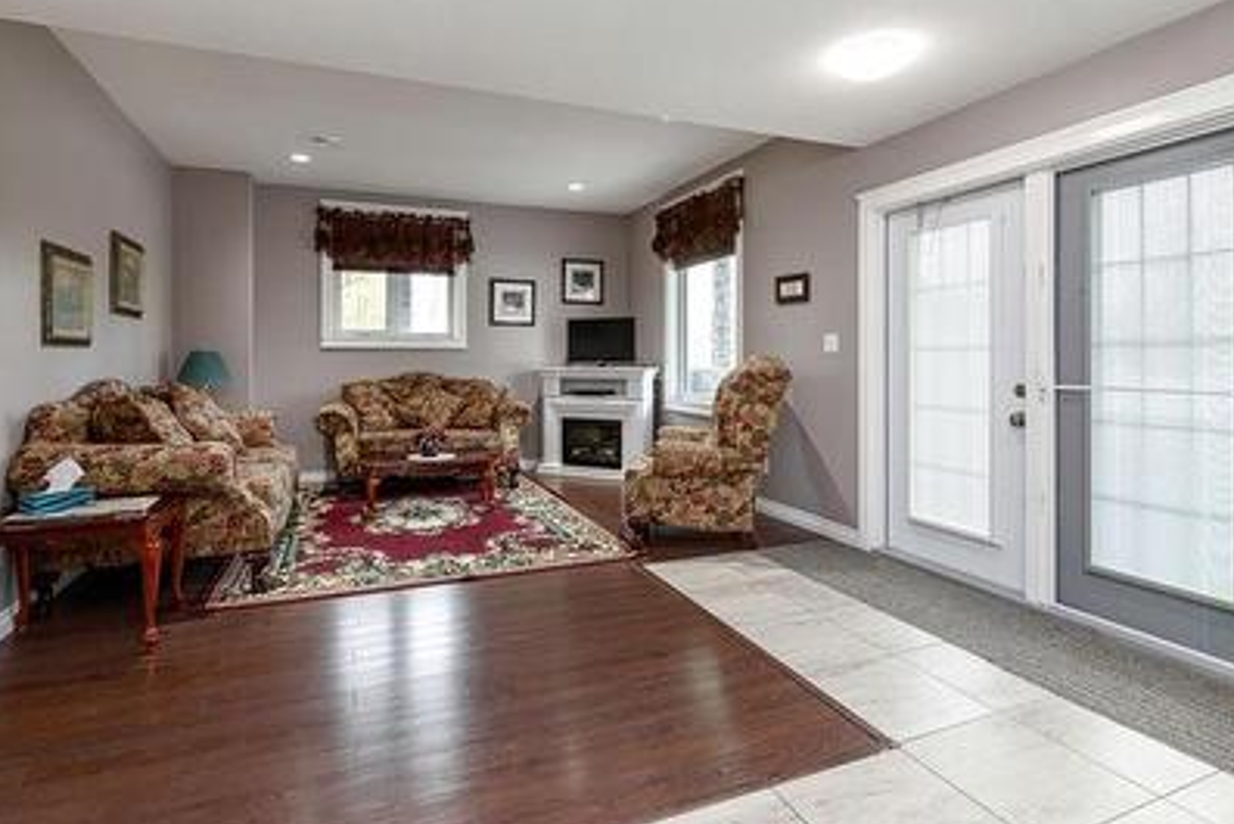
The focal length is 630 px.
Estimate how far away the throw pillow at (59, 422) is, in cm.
275.1
